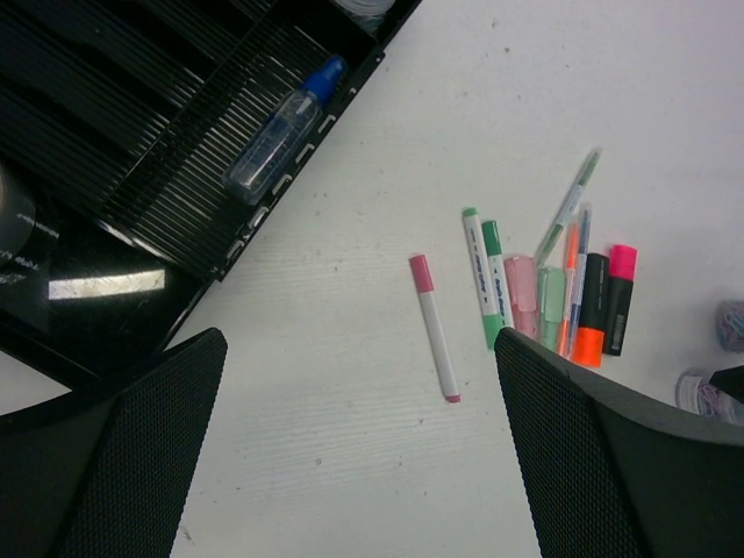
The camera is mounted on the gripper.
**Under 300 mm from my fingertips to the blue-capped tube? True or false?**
true

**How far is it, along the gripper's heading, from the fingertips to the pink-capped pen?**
approx. 136 mm

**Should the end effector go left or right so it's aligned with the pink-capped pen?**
right

